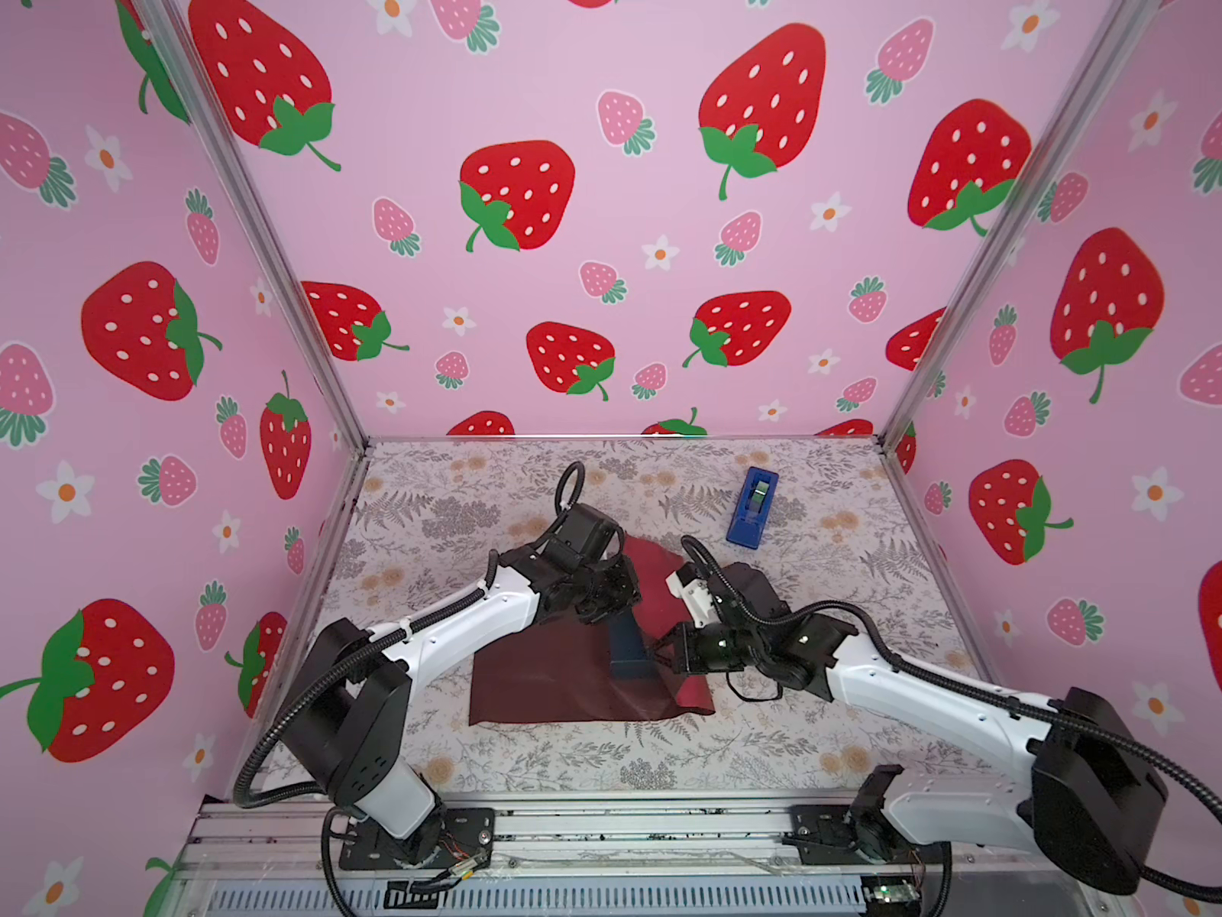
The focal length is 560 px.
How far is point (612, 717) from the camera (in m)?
0.859
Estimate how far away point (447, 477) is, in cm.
117.5
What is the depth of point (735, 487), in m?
1.159
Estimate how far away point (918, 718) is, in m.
0.450
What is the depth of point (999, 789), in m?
0.520
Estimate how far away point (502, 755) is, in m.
0.829
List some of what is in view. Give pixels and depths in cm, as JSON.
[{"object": "blue tape dispenser", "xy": [748, 520], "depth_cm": 102.0}]
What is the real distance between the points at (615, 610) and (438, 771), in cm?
35.4
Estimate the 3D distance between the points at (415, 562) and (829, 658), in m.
0.748
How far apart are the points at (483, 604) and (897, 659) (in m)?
0.408
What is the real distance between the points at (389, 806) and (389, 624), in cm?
22.7
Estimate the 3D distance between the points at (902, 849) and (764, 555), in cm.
50.3
